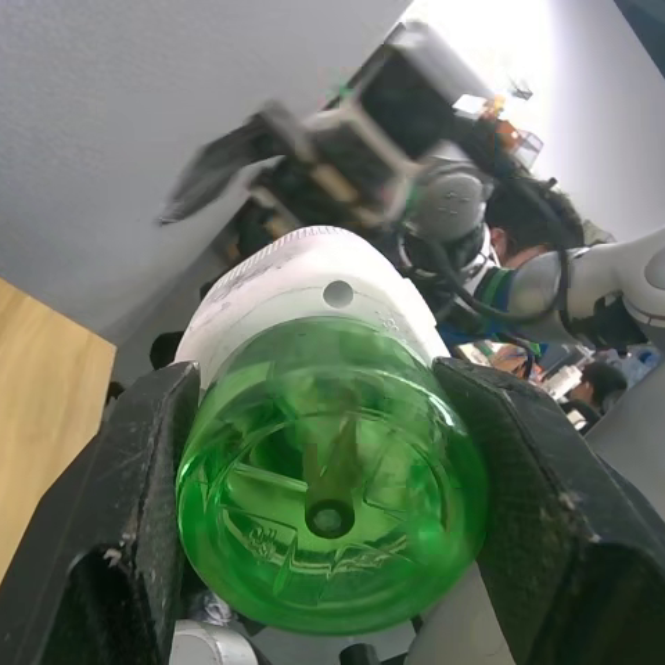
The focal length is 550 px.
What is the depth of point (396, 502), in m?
0.078
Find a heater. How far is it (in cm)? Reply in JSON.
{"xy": [308, 286], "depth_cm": 10.9}
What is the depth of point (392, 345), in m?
0.089
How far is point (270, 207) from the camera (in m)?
0.252
